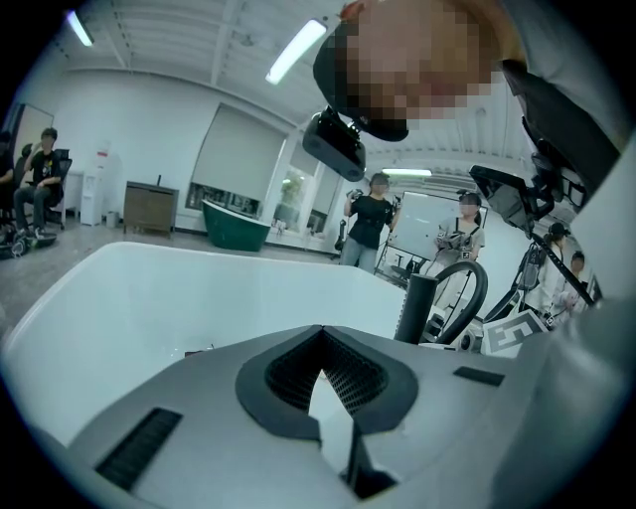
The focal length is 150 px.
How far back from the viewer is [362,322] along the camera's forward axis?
3.230ft

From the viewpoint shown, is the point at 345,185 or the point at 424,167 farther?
the point at 345,185

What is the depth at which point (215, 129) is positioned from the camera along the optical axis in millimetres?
1866

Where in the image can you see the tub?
(149, 298)

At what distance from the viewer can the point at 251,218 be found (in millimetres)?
3024

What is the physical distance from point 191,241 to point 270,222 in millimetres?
1633

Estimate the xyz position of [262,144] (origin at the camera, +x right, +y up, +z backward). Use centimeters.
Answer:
(-112.8, 218.5, -250.7)

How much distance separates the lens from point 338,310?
1.03 m

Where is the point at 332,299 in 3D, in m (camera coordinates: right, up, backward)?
(0.090, -0.314, -0.982)

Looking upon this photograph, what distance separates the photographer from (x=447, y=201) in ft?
4.84

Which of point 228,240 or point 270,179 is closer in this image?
point 228,240

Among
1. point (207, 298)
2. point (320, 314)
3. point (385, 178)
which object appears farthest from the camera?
point (385, 178)

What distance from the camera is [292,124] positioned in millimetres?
2593

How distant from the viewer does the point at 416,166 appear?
2.79m

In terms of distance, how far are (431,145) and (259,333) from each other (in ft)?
11.64

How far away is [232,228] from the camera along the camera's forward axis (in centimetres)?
208.4

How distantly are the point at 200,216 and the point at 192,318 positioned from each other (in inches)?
101.30

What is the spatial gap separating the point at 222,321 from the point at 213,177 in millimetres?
2799
